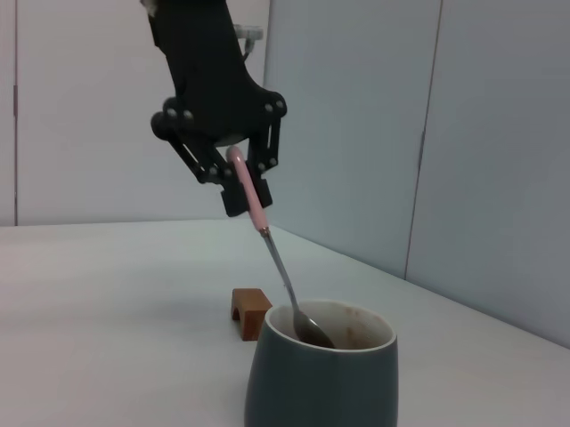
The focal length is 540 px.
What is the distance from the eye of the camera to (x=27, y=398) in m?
0.36

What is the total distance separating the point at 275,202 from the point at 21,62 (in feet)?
1.49

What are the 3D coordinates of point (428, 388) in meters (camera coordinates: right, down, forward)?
(0.111, 0.140, 0.438)

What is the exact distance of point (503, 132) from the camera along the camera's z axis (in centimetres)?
60.8

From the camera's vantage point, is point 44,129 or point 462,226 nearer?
point 462,226

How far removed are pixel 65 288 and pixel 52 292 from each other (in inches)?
0.60

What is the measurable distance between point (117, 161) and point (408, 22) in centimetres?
49.9

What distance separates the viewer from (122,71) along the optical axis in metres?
0.86

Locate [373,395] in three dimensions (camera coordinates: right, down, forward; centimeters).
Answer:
(4.4, 9.6, 28.8)

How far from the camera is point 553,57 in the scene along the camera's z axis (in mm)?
559

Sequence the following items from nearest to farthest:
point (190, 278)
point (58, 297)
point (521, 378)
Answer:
point (521, 378) < point (58, 297) < point (190, 278)

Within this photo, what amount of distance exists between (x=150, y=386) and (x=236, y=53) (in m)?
0.24

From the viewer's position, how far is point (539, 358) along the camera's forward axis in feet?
1.71

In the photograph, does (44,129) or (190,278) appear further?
(44,129)

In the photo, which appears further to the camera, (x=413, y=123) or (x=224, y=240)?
(x=224, y=240)

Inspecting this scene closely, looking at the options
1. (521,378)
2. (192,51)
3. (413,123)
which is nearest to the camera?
(192,51)

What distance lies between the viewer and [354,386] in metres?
0.28

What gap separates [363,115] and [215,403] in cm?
51.6

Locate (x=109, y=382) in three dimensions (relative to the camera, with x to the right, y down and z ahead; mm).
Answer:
(-133, 122, 397)

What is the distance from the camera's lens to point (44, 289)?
0.56m

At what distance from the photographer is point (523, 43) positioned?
0.58 meters

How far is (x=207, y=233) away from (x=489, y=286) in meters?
0.45

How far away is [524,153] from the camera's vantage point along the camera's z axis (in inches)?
23.20
